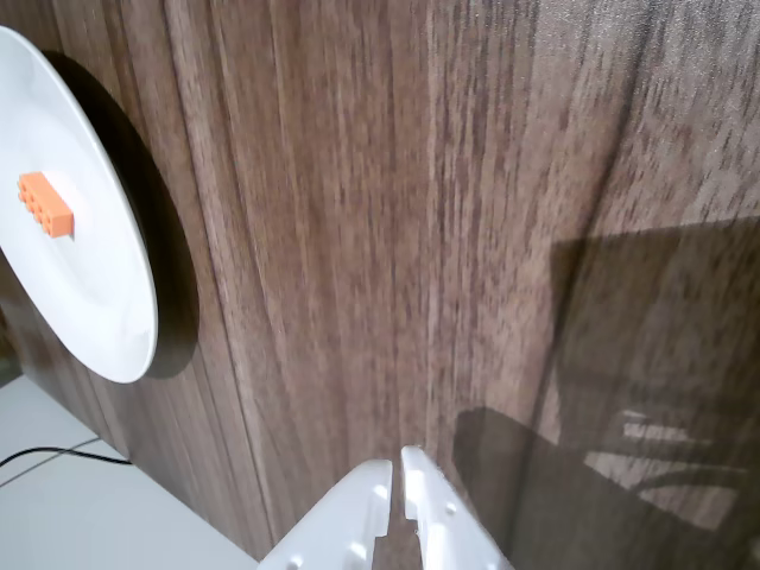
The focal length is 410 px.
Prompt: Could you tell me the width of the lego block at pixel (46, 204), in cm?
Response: Roughly 1.7 centimeters.

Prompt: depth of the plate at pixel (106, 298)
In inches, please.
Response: Around 9.1 inches.

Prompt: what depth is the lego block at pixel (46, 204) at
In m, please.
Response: About 0.213 meters from the camera.

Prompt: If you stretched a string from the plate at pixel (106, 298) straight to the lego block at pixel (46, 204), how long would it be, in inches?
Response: About 2.2 inches.

